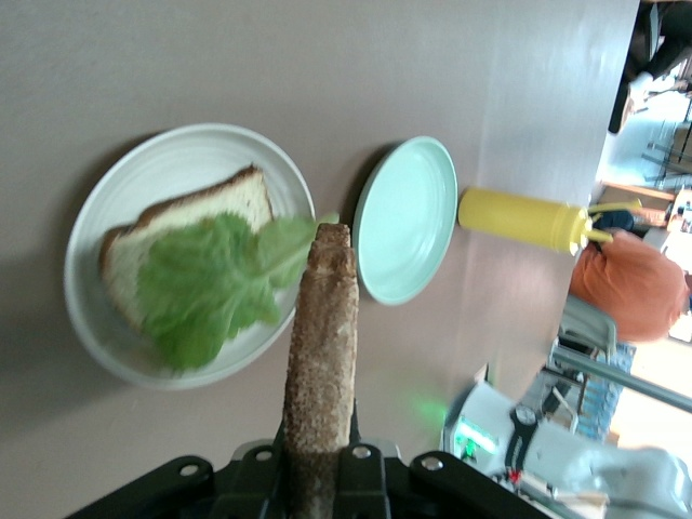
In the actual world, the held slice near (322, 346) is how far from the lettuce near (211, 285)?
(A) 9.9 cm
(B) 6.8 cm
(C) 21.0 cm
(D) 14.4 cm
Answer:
(C) 21.0 cm
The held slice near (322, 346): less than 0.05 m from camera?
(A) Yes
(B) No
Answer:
(B) No
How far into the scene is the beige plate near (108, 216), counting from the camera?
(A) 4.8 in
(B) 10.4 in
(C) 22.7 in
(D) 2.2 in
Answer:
(B) 10.4 in
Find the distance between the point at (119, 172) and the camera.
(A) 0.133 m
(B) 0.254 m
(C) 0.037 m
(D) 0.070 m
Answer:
(B) 0.254 m
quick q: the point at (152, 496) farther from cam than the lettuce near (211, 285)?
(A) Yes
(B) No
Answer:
(B) No
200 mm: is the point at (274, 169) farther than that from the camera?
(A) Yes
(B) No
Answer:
(A) Yes
